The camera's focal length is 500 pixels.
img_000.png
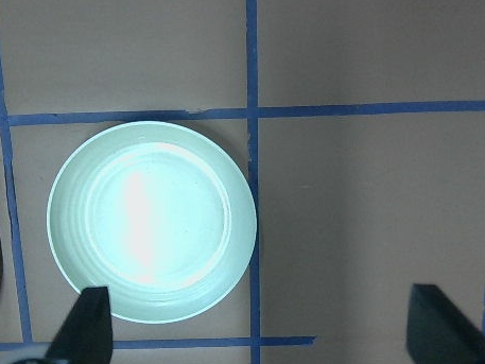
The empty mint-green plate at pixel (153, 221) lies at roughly 0.485 m from the camera.
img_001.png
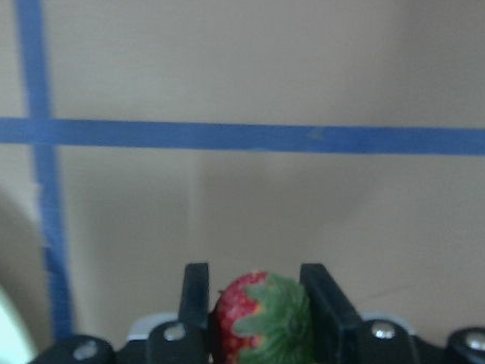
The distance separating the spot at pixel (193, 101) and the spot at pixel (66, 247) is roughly 0.077 m.
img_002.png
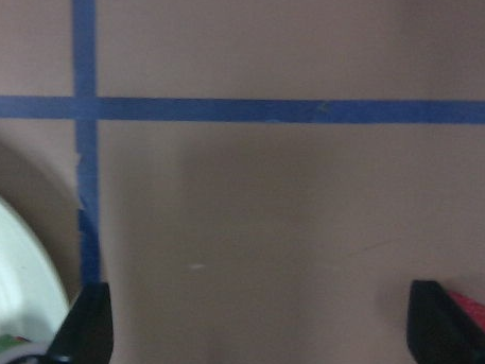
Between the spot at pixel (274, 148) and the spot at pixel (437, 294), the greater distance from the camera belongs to the spot at pixel (274, 148).
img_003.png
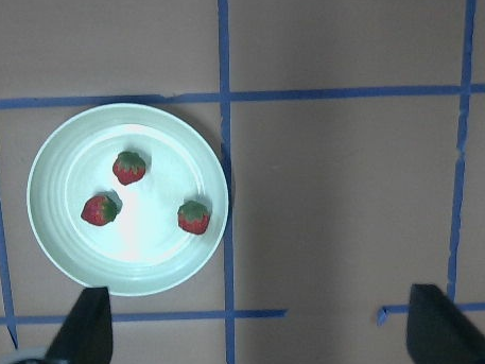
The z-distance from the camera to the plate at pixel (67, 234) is 0.505 m.
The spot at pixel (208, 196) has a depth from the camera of 0.501 m.
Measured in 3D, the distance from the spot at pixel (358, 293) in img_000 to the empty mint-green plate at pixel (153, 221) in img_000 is 0.221 m.
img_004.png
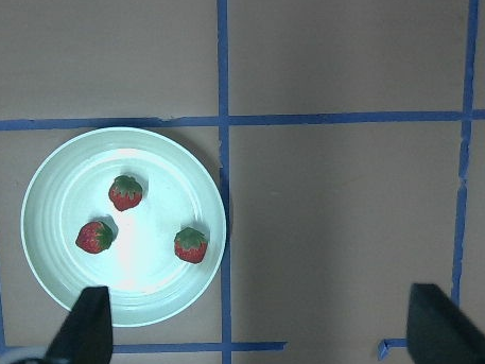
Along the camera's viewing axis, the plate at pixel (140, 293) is 0.505 m out.
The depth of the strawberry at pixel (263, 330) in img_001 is 0.127 m.
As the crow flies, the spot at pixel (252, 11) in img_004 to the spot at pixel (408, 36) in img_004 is 0.151 m.
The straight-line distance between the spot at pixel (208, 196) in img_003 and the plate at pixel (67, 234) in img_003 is 0.151 m.
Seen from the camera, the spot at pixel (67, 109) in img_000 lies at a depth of 0.466 m.
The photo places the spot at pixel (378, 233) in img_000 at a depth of 0.501 m.
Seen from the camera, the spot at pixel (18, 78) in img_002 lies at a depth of 0.203 m.
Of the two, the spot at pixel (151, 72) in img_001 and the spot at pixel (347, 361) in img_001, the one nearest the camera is the spot at pixel (347, 361) in img_001.
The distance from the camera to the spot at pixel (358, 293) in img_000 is 0.515 m.
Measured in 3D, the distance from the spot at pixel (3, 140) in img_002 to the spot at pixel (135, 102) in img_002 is 0.061 m.
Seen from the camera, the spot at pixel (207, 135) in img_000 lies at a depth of 0.476 m.
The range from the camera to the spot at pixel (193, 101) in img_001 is 0.176 m.
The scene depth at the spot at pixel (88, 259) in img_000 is 0.486 m.
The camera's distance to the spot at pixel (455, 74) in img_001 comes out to 0.173 m.
